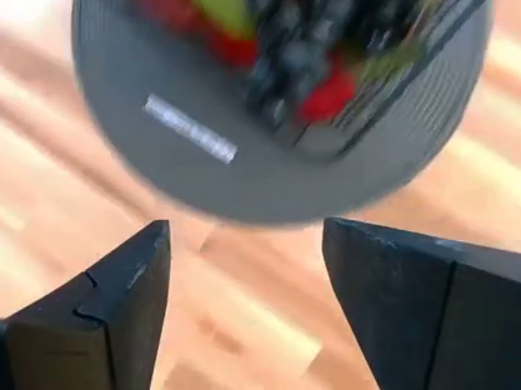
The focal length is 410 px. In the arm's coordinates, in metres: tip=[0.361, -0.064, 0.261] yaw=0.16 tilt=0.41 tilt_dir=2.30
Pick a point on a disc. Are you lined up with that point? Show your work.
Disc: pixel (266, 184)
Where the gripper would land: (290, 182)
Offset right in the image ≈ -0.023 m
Offset up in the image ≈ -0.001 m
Image right, in the arm's axes = (cos(yaw), sin(yaw)) = (cos(0.16), sin(0.16)) = (0.987, 0.159)
Image up, in the arm's axes = (-sin(yaw), cos(yaw)) = (-0.159, 0.987)
Move = offset right · image right + offset up · image up = -0.023 · (0.987, 0.159) + (-0.001) · (-0.159, 0.987) = (-0.023, -0.005) m
Target = tip + move = (0.361, -0.064) + (-0.023, -0.005) = (0.338, -0.069) m
Length of the move = √((-0.023)² + (-0.005)²) = 0.024 m
Lined up (within 0.02 m)? 0.024 ≥ 0.02, so no
